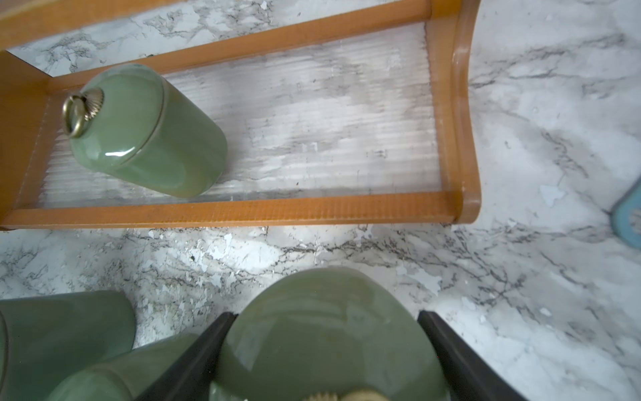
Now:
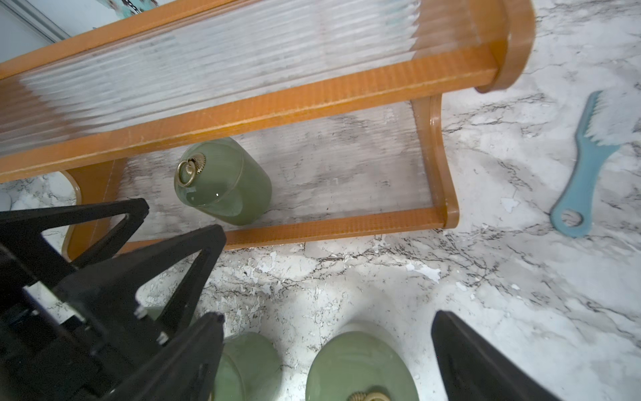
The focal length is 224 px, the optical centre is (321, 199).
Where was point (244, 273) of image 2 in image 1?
[192, 257]
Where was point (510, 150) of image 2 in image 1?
[562, 117]
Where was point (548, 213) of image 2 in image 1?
[608, 211]
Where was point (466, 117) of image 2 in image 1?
[503, 67]
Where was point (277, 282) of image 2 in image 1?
[230, 274]
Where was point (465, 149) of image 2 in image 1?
[496, 113]
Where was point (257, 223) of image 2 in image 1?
[210, 196]
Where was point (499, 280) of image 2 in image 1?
[523, 300]
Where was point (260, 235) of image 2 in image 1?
[208, 212]
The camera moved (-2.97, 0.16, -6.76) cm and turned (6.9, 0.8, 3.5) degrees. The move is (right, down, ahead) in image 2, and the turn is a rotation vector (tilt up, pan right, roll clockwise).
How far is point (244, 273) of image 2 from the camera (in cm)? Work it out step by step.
Match in image 1: (192, 257)
Lens distortion: small
Corrected for the turn = (192, 257) rotated by (-6.9, -0.8, -3.5) degrees = (187, 296)
Shift in x = 187 - 244 = -57 px
Pixels from centre = 187 - 321 = -134 px
Depth = (focal length × move right - pixels from centre × move ahead) / shift = (224 × (-2.97) - (-134) × (-6.76)) / (-57) = (-665.28 - 905.84) / (-57) = -1571.12 / (-57) = 27.6 cm
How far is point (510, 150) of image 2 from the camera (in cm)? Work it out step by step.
Match in image 1: (562, 117)
Lens distortion: small
Corrected for the turn = (562, 117) rotated by (-6.9, -0.8, -3.5) degrees = (542, 134)
Shift in x = 542 - 510 = 32 px
Pixels from centre = 542 - 321 = 221 px
Depth = (focal length × move right - pixels from centre × move ahead) / shift = (224 × (-2.97) - 221 × (-6.76)) / 32 = (-665.28 - (-1493.96)) / 32 = 828.68 / 32 = 25.9 cm
